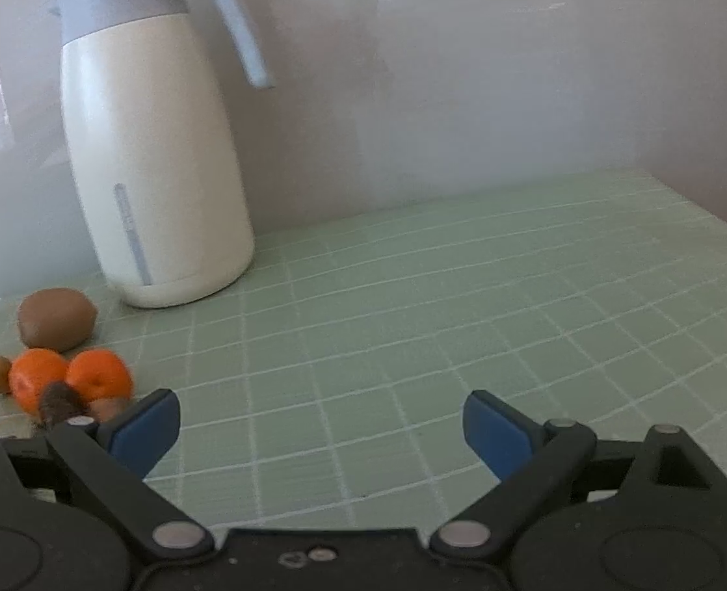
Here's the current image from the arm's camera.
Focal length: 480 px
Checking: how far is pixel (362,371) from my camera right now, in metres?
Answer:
0.261m
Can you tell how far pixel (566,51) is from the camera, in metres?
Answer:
0.440m
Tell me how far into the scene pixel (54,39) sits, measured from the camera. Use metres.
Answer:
0.330m
